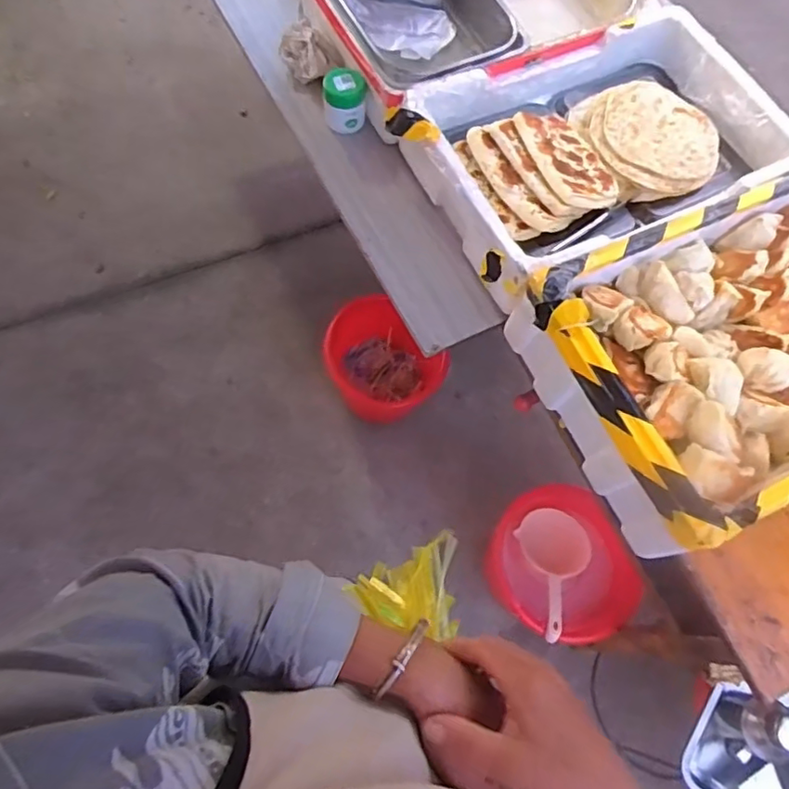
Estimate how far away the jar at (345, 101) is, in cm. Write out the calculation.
Endpoints: (345, 67), (345, 134)
True size ~ 12.1 cm
Apparent size = 134 - 67 = 67 px
Focal length ~ 570 px
Depth = focal length * true size / apparent size = 570 * 12.1 / 67 = 102.9 cm
